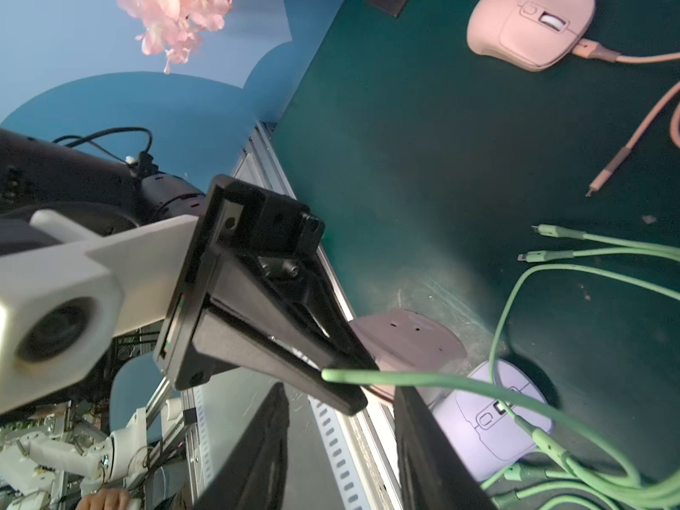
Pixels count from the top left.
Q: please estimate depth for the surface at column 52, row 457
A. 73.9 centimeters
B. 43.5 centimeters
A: A.
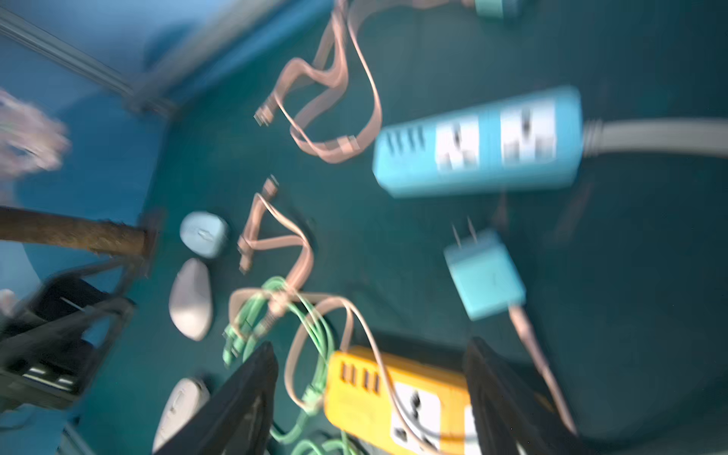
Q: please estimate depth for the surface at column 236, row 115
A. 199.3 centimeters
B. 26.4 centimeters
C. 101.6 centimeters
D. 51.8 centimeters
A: D.
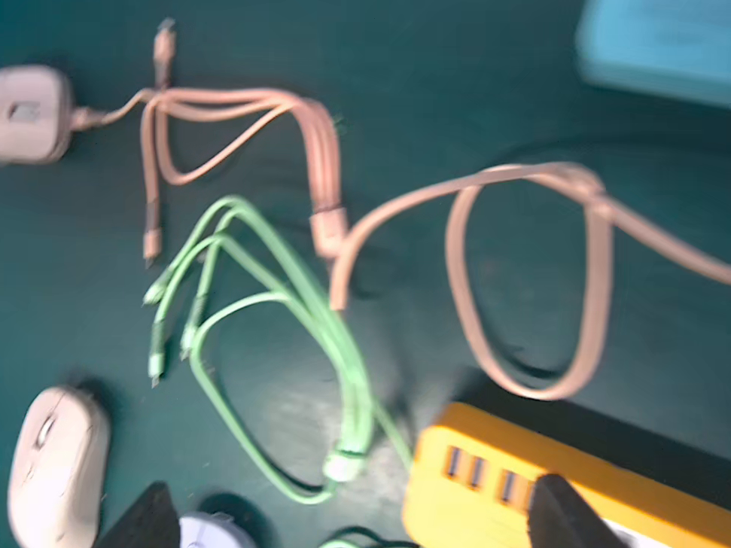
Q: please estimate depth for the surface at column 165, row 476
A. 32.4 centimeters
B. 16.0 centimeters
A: A.
